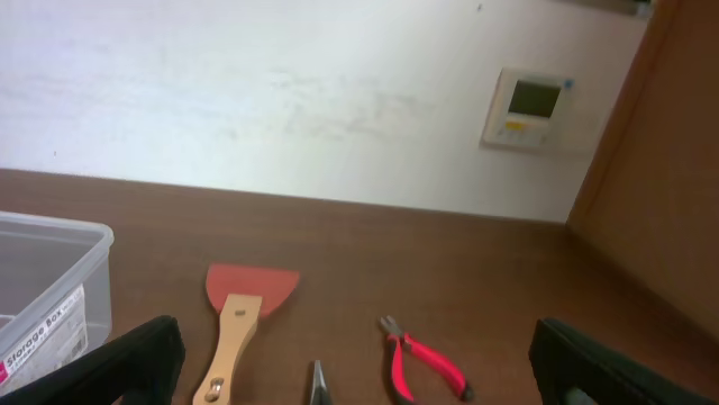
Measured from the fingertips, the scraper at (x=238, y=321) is 27.4 centimetres away.
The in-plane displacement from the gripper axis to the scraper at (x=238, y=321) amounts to 10.9 centimetres left and 16.8 centimetres down.
